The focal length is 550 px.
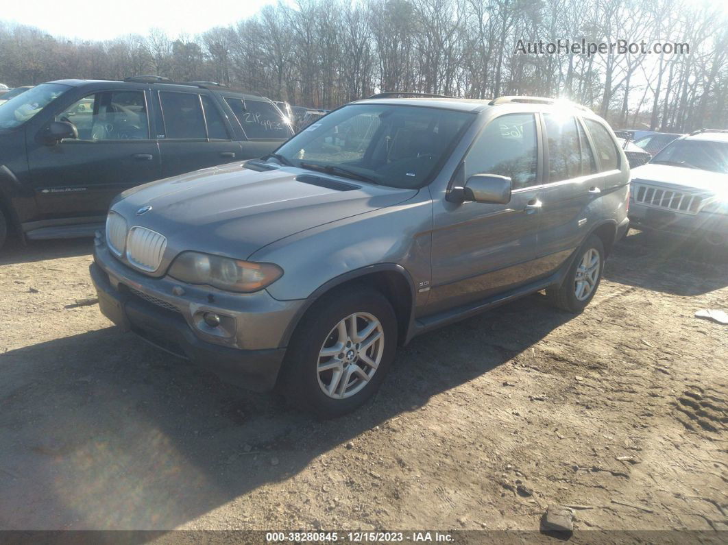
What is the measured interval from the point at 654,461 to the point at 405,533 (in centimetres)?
161

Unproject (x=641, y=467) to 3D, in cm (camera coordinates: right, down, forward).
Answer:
(154, 108, 302)

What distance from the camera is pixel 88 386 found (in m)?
3.31

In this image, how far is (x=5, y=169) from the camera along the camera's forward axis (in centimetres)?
538

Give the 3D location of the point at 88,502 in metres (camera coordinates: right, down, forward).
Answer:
(-1.22, 1.02, 2.42)

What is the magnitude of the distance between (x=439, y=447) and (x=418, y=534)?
0.68 meters

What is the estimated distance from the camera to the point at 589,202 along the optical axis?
190 inches

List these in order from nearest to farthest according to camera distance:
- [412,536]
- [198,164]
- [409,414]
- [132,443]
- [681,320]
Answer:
[412,536], [132,443], [409,414], [681,320], [198,164]

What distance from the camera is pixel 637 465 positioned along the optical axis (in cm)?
304

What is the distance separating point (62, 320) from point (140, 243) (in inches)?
64.5

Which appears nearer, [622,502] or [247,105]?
[622,502]

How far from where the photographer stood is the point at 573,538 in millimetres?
2484

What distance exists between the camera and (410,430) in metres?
3.16

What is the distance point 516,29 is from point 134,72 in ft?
95.5

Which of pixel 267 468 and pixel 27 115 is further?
pixel 27 115

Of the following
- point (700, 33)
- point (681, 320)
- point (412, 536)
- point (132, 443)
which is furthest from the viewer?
point (700, 33)

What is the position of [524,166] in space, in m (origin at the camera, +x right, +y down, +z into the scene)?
(1.21, -0.80, 4.13)

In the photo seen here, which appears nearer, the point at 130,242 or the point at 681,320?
the point at 130,242

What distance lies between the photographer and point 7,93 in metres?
17.6

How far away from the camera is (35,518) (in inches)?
91.4

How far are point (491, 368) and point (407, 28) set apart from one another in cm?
3815

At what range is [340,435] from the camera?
3.06 metres

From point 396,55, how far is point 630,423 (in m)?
40.0
